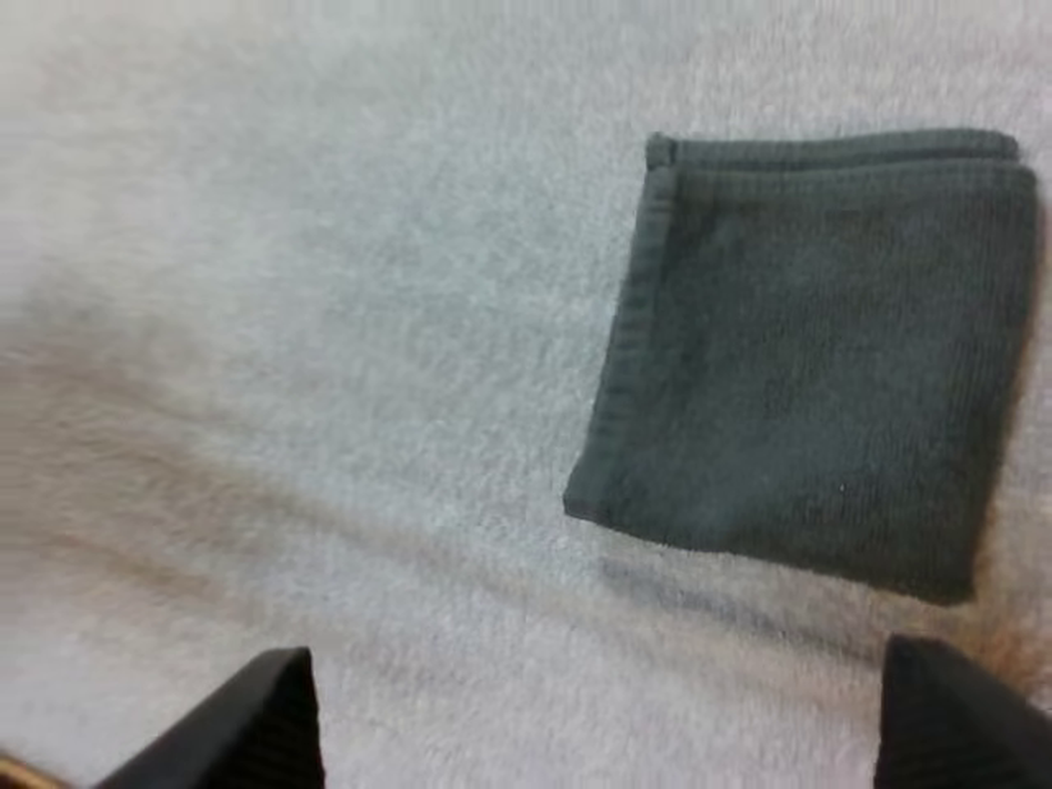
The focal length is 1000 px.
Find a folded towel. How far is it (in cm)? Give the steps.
Location: (822, 364)
Edge pixels: (764, 560), (856, 137)
Apparent size = sqrt((856 - 764)^2 + (560 - 137)^2) = 433 px
Actual size ≈ 16.4 cm
Depth = focal length * actual size / apparent size = 1000 * 16.4 / 433 = 37.9 cm
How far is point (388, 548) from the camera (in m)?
0.444
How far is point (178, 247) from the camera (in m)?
0.530
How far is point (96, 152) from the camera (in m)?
0.567
